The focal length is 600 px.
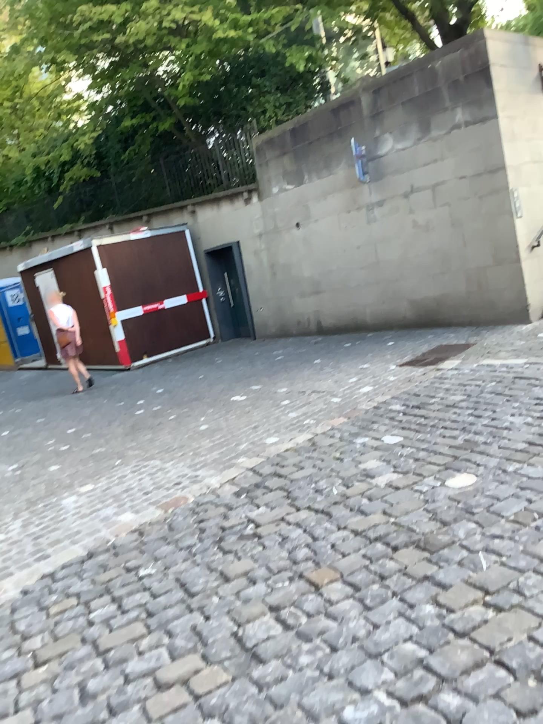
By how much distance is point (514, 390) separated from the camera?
4.73 metres

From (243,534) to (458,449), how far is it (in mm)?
1469

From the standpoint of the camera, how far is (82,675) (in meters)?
2.26

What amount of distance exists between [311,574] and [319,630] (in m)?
0.43

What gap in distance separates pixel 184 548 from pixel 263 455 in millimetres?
1435

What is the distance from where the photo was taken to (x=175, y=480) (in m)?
4.40

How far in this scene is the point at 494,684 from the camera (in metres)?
1.78

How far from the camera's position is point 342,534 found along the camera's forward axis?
9.75 feet

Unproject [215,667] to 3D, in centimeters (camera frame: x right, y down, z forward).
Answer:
(-20, 112, 215)

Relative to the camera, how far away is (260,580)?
271 centimetres

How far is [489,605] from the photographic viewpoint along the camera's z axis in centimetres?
214

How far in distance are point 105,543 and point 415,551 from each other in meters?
1.86

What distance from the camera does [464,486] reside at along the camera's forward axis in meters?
3.20

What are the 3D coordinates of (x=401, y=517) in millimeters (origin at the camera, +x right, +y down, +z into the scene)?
(655, 815, 3008)

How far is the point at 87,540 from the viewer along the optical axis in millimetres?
3625

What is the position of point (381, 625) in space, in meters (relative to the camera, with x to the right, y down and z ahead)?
(0.40, 0.98, 2.18)
